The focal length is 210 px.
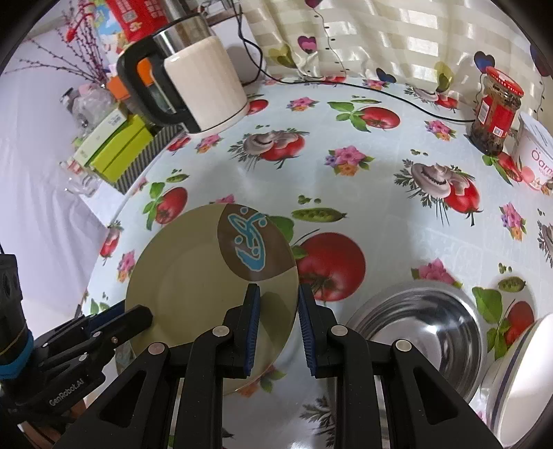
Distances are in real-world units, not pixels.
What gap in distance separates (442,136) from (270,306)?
331 mm

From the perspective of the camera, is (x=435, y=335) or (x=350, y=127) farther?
(x=350, y=127)

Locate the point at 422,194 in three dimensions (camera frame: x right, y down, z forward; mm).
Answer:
(163, -45, 192)

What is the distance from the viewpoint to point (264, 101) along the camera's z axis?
0.373 m

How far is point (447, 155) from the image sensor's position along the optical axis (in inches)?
8.02

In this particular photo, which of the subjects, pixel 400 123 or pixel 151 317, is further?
pixel 400 123

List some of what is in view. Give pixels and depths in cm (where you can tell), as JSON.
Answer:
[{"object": "white electric kettle", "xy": [193, 89], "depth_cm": 27.3}, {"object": "red-lidded jar", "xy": [494, 110]}, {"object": "white bowl", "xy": [522, 373]}, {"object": "steel bowl", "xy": [422, 332], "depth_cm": 13.6}, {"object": "white tub", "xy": [535, 155]}]

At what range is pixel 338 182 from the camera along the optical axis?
0.749 ft

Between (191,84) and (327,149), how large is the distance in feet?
0.802

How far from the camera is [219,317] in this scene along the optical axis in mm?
134

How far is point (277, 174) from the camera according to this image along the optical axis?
25.9 cm

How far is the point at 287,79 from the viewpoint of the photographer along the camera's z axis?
15.61 inches

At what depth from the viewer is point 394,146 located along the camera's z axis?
23.2 centimetres

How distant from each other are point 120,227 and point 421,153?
0.499 metres

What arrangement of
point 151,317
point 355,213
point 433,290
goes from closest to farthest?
1. point 433,290
2. point 151,317
3. point 355,213

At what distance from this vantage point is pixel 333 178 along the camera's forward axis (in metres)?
0.232

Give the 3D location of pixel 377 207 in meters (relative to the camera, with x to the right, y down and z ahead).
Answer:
(0.106, -0.028, 0.201)

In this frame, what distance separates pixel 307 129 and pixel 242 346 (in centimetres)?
30.2
